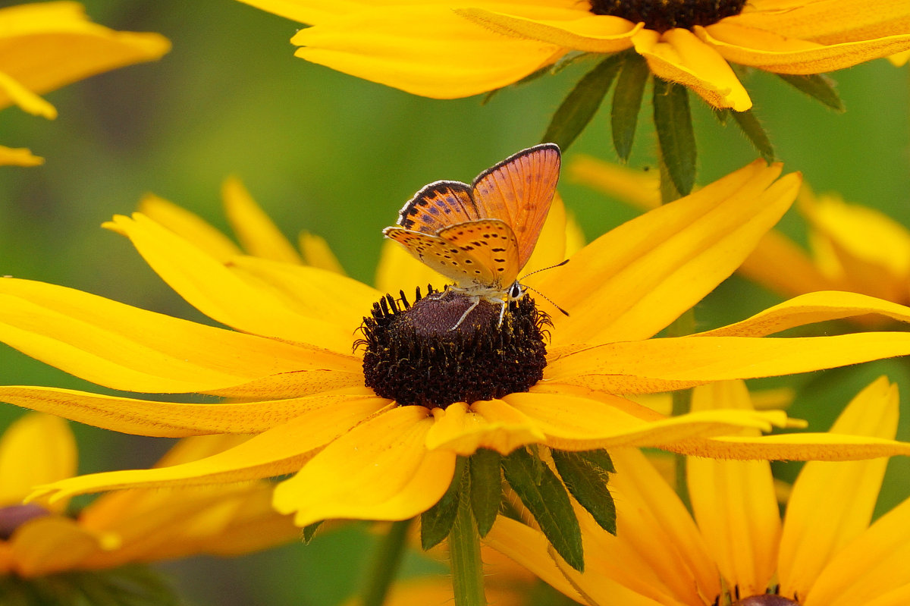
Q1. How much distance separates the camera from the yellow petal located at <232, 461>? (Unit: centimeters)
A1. 17.7 centimeters.

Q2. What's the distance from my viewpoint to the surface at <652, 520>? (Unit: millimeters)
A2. 203 millimeters.

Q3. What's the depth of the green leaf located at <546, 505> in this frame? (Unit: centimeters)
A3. 18.3 centimeters.

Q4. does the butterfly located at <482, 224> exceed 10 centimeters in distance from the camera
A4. Yes.

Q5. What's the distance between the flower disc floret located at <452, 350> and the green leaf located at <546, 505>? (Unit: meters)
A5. 0.023 meters.

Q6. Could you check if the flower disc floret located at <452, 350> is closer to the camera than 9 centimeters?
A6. No.

